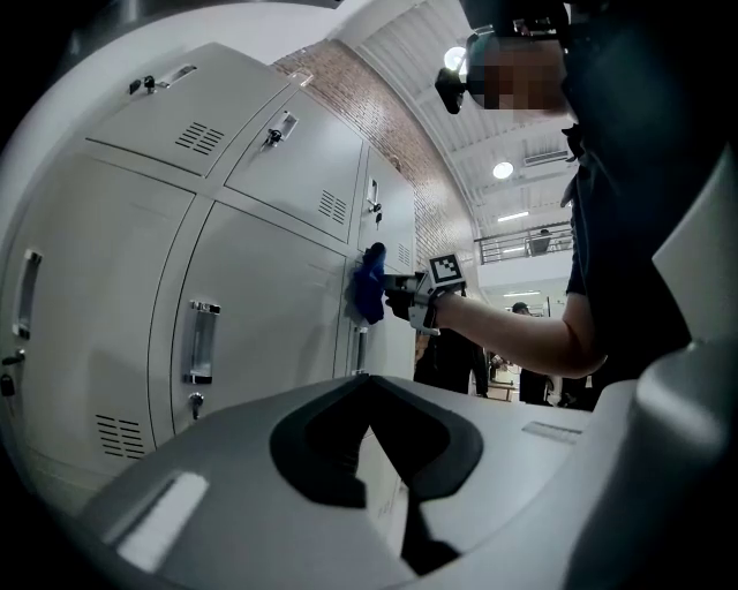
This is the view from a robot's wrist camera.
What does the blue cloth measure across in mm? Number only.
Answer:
63
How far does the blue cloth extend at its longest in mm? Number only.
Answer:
167
